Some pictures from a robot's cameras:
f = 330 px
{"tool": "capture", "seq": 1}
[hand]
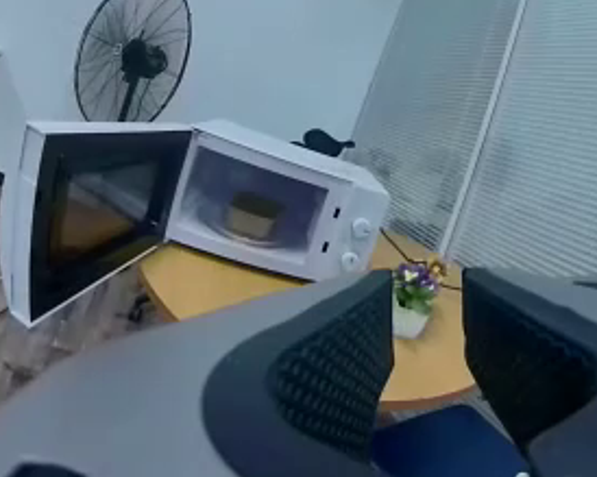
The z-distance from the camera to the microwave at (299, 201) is 89 cm.
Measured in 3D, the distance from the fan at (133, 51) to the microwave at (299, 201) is 122 cm.
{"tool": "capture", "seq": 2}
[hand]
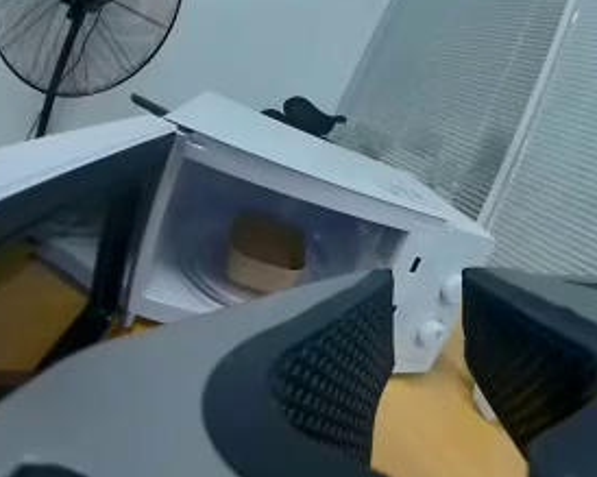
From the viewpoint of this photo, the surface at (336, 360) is 10 cm away.
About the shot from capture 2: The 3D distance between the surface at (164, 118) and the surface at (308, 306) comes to 28 cm.
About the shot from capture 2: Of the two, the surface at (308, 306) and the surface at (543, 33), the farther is the surface at (543, 33).
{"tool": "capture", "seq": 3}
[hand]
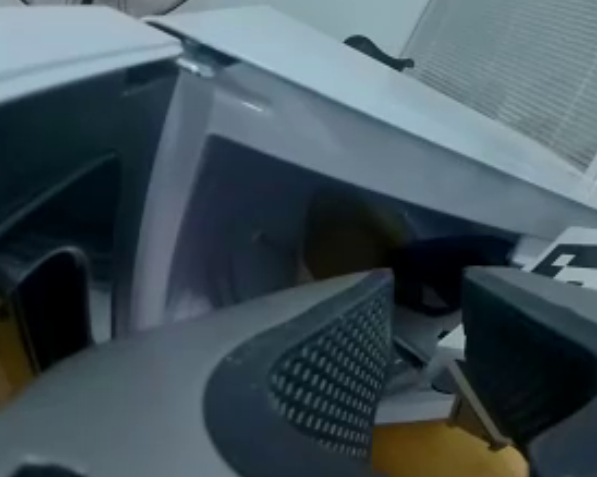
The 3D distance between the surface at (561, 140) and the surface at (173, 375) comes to 106 cm.
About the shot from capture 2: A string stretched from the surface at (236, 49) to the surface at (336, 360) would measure 177 cm.
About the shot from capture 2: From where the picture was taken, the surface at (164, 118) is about 32 cm away.
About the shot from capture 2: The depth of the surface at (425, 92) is 125 cm.
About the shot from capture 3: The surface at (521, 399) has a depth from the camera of 8 cm.
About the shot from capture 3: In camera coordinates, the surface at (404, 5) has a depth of 128 cm.
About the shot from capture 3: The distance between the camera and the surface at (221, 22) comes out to 14 cm.
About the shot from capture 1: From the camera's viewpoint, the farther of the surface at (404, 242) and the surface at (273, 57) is the surface at (273, 57).
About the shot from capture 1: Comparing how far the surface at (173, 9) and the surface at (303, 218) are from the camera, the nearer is the surface at (303, 218).
